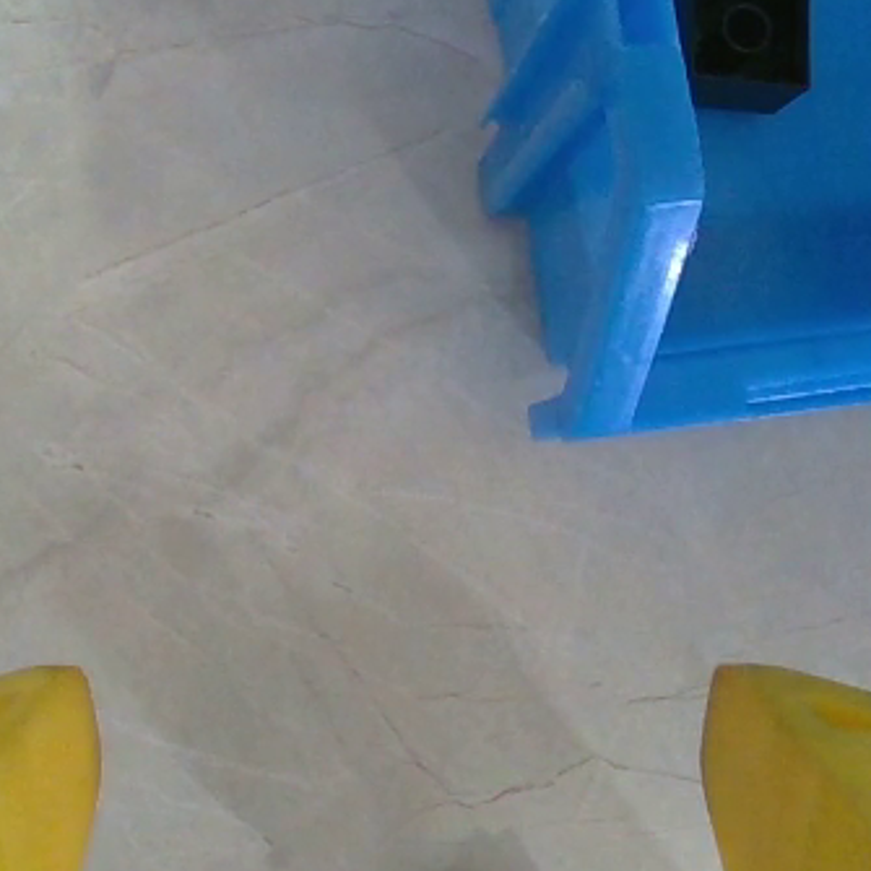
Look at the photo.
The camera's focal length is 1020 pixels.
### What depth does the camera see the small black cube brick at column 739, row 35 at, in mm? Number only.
261

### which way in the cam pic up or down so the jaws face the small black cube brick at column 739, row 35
up

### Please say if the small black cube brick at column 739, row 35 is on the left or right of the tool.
right

